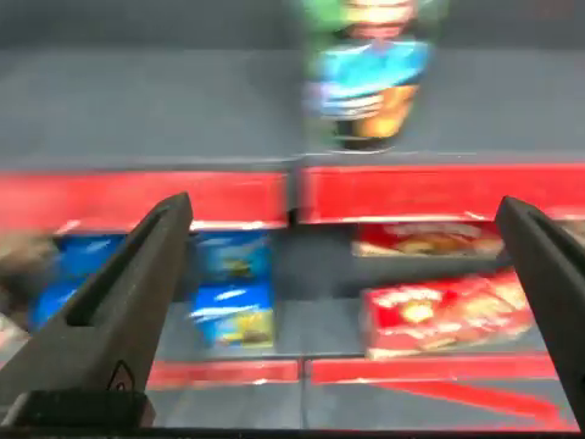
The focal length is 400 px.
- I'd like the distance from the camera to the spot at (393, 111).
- 26.4 centimeters
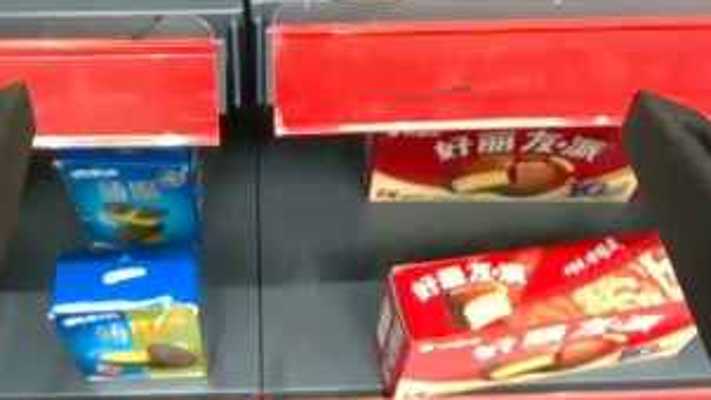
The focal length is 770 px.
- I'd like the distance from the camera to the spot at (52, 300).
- 52.1 centimeters
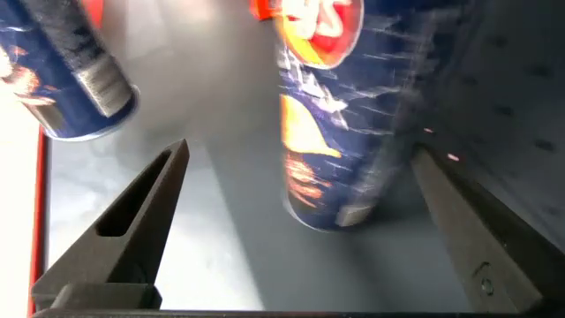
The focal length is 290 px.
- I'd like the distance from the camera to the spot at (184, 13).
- 41.4 centimeters
